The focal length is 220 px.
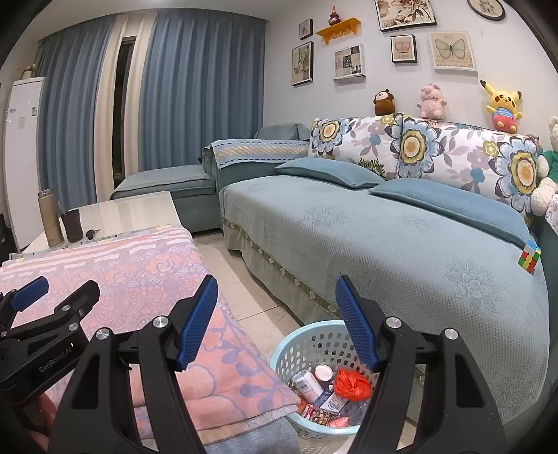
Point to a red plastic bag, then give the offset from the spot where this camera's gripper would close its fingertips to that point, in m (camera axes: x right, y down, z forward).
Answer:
(352, 382), offset (0.161, 0.304, 0.229)

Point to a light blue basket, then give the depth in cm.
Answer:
(296, 344), 40.9 cm

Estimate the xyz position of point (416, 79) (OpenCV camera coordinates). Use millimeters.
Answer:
(838, -897, 875)

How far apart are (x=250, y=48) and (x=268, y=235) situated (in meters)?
2.635

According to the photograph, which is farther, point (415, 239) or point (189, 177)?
point (189, 177)

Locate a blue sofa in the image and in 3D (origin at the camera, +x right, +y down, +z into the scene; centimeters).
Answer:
(384, 244), at (23.8, 4.0, 44.4)

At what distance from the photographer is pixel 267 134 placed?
214.6cm

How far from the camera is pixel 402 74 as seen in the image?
937 millimetres

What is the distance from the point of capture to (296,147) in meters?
1.430

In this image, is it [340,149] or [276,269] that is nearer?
[276,269]

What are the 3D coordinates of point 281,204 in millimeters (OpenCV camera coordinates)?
(11, -78, 755)

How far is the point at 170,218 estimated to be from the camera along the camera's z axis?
0.674 meters

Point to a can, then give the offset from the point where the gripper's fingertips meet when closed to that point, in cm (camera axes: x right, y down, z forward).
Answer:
(309,384), offset (6.9, 32.5, 26.4)

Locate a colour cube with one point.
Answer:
(530, 258)

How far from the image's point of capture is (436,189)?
0.614m

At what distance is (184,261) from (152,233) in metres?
0.216

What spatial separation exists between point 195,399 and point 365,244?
439 millimetres

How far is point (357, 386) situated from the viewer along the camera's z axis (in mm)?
348

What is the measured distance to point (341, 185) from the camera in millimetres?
923

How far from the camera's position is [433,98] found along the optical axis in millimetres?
769

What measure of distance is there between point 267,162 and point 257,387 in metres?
1.255
